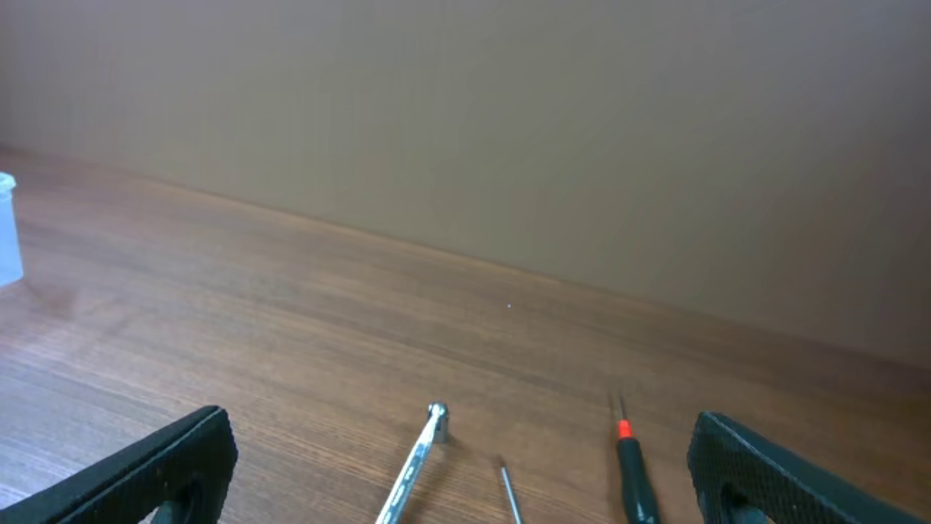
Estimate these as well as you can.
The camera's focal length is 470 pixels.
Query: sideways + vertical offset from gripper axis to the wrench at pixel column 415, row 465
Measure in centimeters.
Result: left: 3.0 centimeters, down: 17.3 centimeters
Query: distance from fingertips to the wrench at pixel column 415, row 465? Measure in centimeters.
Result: 22.9 centimeters
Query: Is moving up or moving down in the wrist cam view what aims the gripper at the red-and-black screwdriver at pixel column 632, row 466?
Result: down
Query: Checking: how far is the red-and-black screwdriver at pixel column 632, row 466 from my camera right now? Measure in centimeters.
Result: 33.4 centimeters
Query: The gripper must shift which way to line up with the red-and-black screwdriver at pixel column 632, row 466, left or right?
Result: right
